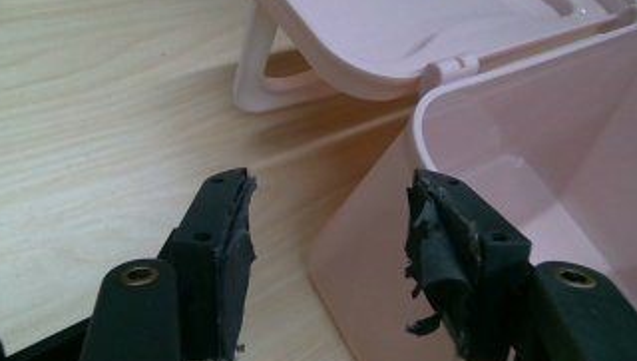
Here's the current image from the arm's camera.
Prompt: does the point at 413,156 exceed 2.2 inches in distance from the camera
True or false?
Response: true

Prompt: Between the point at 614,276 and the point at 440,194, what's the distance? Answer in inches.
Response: 11.3

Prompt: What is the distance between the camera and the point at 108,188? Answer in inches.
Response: 8.8

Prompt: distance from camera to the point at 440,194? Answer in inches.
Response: 3.7

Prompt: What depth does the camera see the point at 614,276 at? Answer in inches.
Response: 12.2

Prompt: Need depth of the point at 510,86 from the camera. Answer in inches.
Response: 7.4

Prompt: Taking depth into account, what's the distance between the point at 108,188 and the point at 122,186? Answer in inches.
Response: 0.3

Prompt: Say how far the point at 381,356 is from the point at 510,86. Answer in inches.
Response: 5.2

